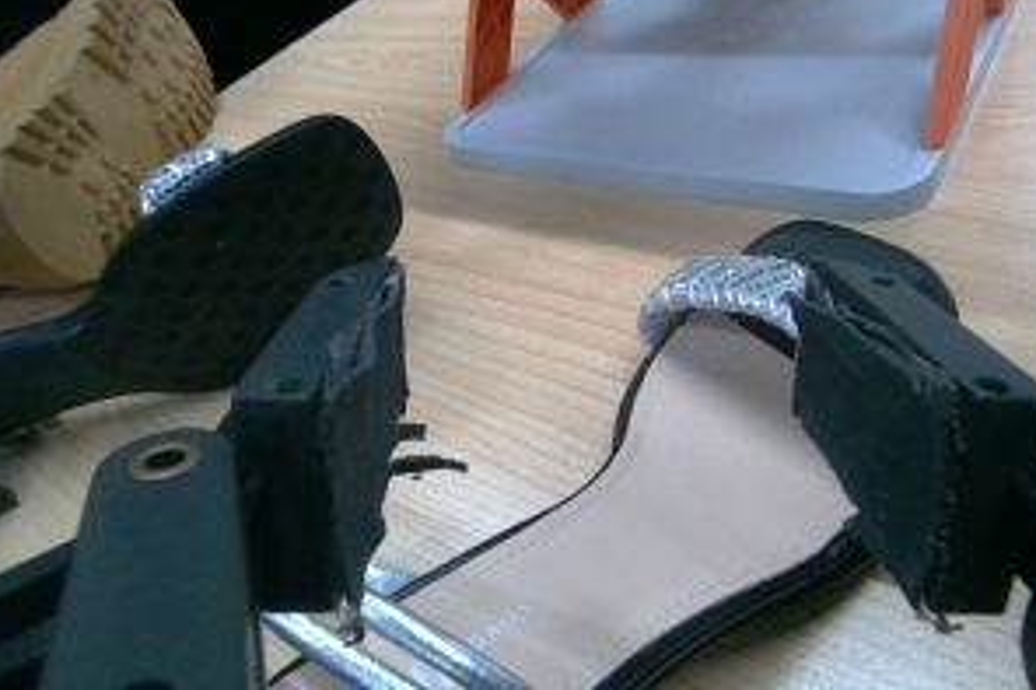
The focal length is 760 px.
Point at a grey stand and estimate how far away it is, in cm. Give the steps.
Position in the image: (775, 61)
Edges: (467, 35), (1002, 35)
Size in pixels = 1002 - 467 = 535 px
Actual size ≈ 25.6 cm
Depth = focal length · actual size / size in pixels = 760 · 25.6 / 535 = 36.4 cm
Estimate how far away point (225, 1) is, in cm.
103.2
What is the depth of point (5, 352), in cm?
28.2
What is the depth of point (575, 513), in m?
0.19
